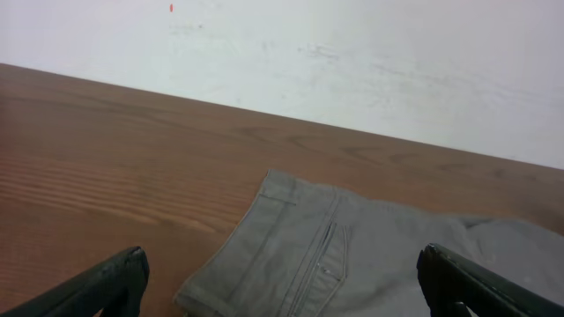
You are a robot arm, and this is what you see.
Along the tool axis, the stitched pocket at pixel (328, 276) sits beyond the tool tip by 0.141 meters.
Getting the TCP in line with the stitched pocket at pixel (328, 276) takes 0.046 meters right and 0.168 meters down.
